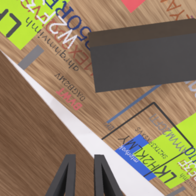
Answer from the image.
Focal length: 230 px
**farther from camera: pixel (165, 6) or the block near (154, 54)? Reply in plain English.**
Comparing the block near (154, 54) and pixel (165, 6), the more distant object is pixel (165, 6).

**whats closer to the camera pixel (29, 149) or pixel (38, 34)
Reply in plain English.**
In the comparison between pixel (29, 149) and pixel (38, 34), the closer to the camera is pixel (38, 34).

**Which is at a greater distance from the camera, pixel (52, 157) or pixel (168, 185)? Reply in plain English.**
Of pixel (52, 157) and pixel (168, 185), the one sitting further away is pixel (52, 157).

